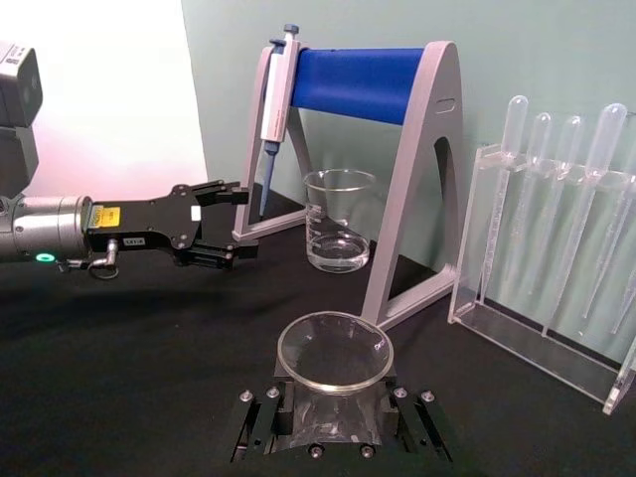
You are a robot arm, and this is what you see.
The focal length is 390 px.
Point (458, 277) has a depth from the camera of 39.9cm.
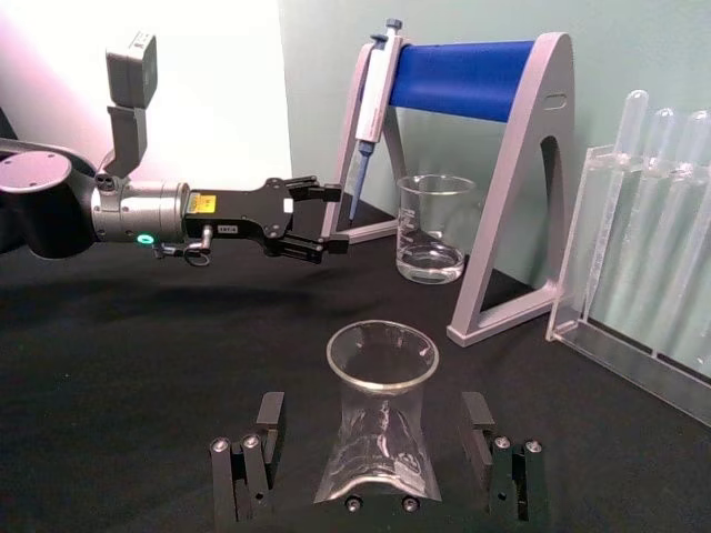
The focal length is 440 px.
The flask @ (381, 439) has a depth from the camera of 17.4cm.
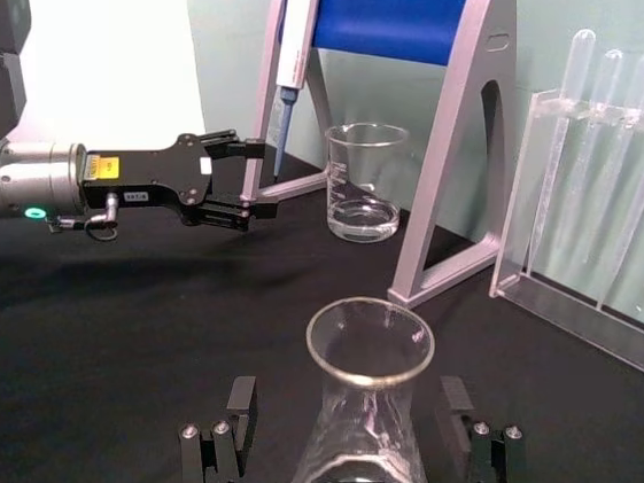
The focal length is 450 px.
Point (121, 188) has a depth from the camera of 34.8cm.
